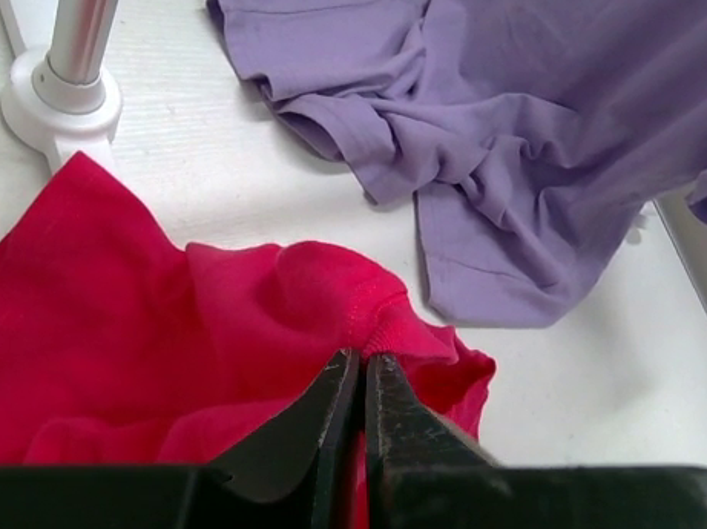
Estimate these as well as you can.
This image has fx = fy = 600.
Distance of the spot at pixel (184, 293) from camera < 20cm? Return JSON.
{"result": false}
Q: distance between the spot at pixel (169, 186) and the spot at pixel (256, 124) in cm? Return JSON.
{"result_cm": 8.4}
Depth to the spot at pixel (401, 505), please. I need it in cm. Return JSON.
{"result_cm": 3.3}
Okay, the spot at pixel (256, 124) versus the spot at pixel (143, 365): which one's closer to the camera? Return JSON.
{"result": "spot at pixel (143, 365)"}
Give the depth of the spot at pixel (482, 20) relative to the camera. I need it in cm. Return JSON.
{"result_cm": 54.5}
